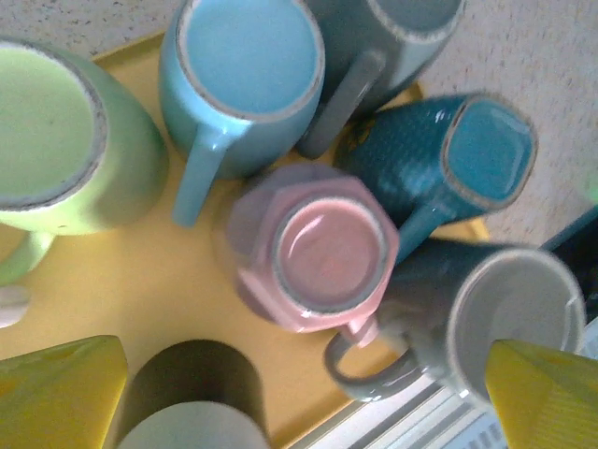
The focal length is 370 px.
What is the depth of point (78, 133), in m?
0.124
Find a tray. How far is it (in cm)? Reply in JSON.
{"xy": [144, 282], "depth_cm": 22.5}
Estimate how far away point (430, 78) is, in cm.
27.5
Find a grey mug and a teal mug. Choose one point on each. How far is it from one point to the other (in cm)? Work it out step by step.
Grey mug: pixel (458, 296), depth ≈ 15.0 cm
Teal mug: pixel (443, 159), depth ≈ 16.0 cm
Offset in the image plane ≈ 5.9 cm
Depth offset = 16.0 − 15.0 = 1.0 cm
Distance = √(offset in the image plane² + depth offset²) = √(5.9² + 1.0²) = 6.0 cm
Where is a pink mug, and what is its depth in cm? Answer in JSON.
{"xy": [312, 242], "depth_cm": 13.8}
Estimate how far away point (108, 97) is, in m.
0.130
